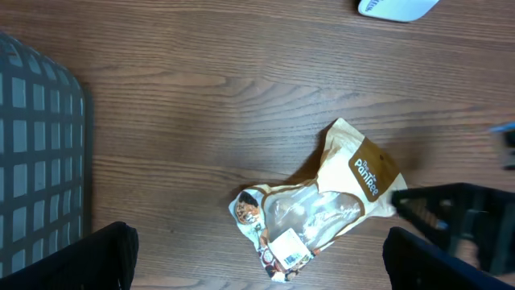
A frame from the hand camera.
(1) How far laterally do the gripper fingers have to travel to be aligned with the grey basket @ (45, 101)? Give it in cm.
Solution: 19.6 cm to the left
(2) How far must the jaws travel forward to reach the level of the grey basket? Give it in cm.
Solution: 16.0 cm
